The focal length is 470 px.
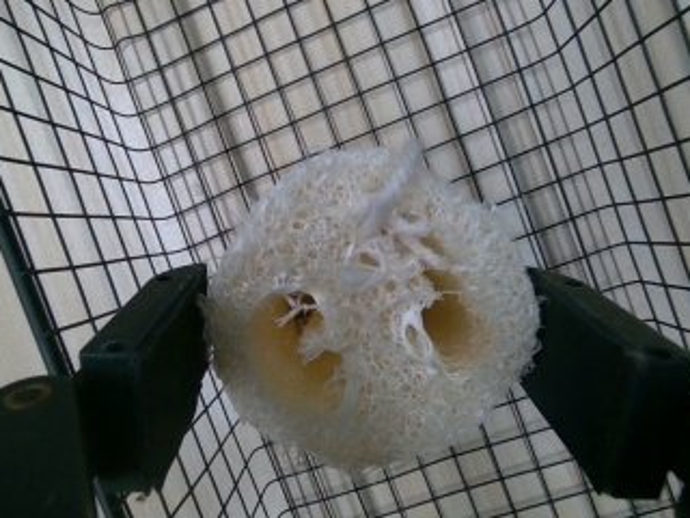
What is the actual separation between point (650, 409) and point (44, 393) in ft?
0.272

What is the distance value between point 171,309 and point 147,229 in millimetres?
105

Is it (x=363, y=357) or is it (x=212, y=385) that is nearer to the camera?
(x=363, y=357)

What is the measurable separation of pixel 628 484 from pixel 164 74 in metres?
0.175

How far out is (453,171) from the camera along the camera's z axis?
0.163 m

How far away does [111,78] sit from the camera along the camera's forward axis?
0.167 meters

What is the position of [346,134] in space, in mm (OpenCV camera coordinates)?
(0, -43, 165)

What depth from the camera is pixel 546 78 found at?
0.159 m

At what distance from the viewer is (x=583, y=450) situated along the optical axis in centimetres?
7.7

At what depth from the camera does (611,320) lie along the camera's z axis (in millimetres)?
76

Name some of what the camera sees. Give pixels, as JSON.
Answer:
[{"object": "basket", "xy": [76, 141]}]

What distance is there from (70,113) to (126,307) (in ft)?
0.433

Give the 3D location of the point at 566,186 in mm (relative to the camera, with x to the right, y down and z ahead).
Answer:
(74, -24, 162)

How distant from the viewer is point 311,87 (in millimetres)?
164

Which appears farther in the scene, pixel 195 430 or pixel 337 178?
pixel 195 430

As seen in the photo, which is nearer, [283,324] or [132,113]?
[283,324]

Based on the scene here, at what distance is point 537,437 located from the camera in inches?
6.66

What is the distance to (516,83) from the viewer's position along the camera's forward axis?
0.160 metres
